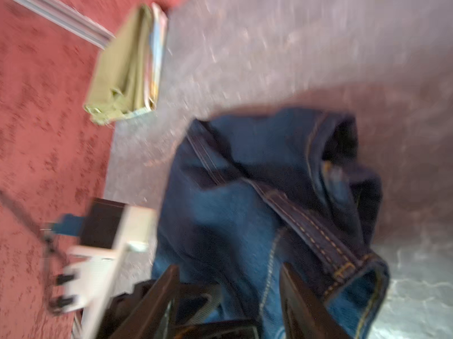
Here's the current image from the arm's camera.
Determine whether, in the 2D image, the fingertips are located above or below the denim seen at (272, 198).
below
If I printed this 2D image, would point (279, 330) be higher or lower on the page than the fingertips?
lower
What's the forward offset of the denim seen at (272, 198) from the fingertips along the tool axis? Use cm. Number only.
5
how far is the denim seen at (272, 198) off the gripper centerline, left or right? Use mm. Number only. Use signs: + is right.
+34
